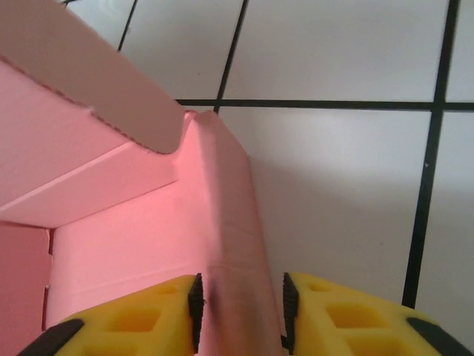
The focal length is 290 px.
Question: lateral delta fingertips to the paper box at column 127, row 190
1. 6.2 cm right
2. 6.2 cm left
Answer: 2

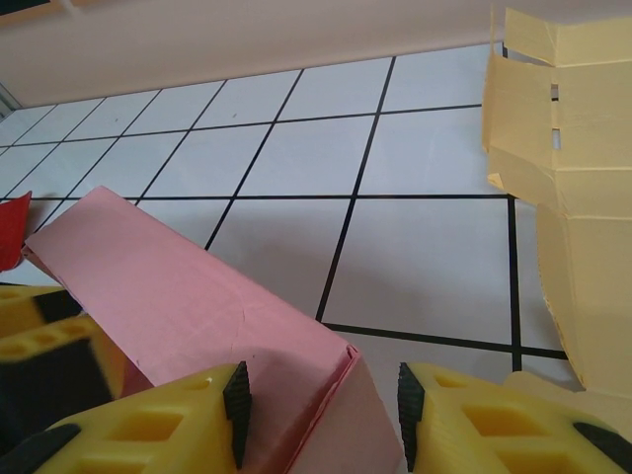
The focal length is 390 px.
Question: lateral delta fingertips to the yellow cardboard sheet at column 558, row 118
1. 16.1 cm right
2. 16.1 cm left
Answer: 1

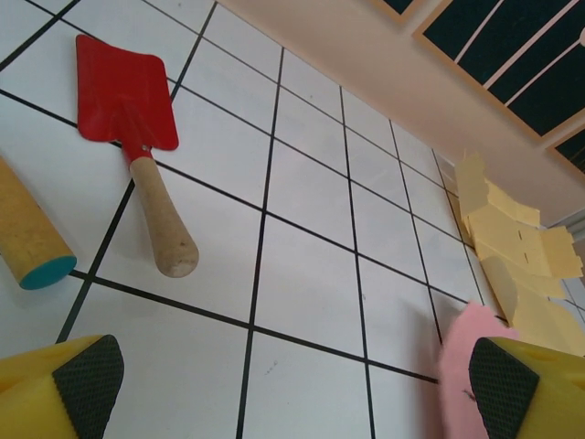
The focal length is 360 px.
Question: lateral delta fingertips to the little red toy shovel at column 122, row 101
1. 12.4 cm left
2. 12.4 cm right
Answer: 1

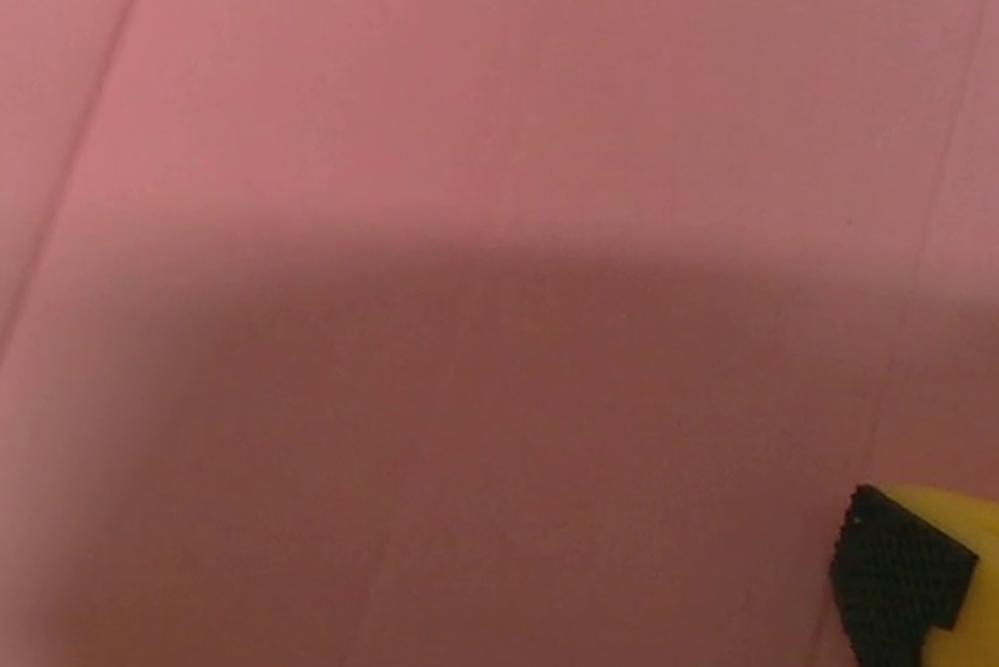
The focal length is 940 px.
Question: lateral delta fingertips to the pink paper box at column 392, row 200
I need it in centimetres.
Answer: 0.1 cm right.

